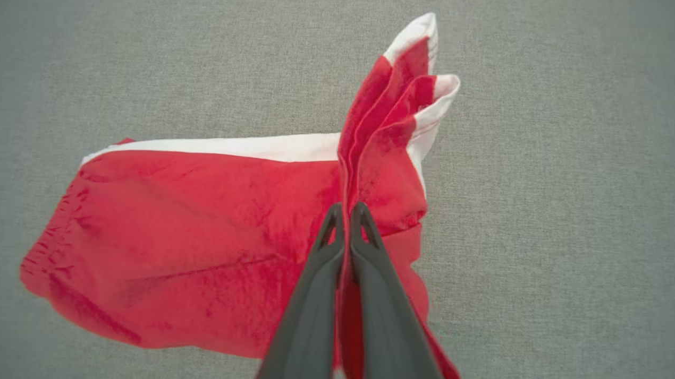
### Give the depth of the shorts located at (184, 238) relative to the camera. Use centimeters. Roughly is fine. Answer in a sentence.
Along the camera's viewing axis, the shorts located at (184, 238) are 16 centimetres out.

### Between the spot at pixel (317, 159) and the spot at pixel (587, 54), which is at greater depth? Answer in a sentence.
Ranking the spot at pixel (317, 159) and the spot at pixel (587, 54) by depth, the farther comes out as the spot at pixel (587, 54).

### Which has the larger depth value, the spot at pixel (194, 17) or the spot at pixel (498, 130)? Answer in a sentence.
Between the spot at pixel (194, 17) and the spot at pixel (498, 130), the greater distance from the camera belongs to the spot at pixel (194, 17).

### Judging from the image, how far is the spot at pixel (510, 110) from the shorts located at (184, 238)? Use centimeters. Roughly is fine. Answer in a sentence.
The actual distance between the spot at pixel (510, 110) and the shorts located at (184, 238) is close to 26 centimetres.

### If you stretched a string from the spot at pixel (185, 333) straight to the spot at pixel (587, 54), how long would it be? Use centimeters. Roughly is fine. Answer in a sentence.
The Euclidean distance from the spot at pixel (185, 333) to the spot at pixel (587, 54) measures 39 centimetres.

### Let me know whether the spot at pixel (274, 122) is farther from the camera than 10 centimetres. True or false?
True

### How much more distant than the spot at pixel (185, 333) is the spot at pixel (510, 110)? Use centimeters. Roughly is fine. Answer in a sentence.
The spot at pixel (510, 110) is more remote from the camera than the spot at pixel (185, 333) by 4 centimetres.

